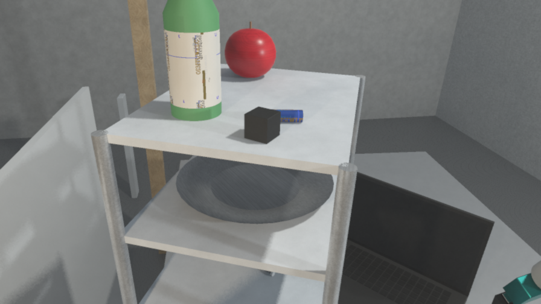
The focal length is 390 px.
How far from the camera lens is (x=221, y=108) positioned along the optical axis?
47.8 centimetres

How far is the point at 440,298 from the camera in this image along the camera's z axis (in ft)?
2.934

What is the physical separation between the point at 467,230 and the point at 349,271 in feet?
0.939

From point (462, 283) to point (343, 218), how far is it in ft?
2.290

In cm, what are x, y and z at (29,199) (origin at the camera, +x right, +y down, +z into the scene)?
(-55.0, 10.8, 89.2)

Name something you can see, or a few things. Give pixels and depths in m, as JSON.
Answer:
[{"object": "plate", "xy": [251, 190], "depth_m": 0.548}, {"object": "laptop", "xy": [409, 248], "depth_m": 0.966}, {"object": "block", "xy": [262, 125], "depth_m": 0.384}]

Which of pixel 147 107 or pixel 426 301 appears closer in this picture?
pixel 147 107

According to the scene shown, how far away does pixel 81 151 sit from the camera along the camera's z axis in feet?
4.071

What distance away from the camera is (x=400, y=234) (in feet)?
3.192

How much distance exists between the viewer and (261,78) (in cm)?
60.6

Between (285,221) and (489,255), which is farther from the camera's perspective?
(489,255)

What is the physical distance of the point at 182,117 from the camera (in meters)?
0.440

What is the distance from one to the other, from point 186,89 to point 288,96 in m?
0.155

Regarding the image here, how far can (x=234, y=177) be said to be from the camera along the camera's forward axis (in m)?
0.580

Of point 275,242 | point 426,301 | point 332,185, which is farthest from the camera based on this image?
point 426,301

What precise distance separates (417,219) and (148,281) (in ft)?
4.806

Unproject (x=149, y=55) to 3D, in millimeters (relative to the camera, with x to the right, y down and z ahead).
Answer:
(-510, -406, 1648)

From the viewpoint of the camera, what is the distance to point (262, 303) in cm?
54.0
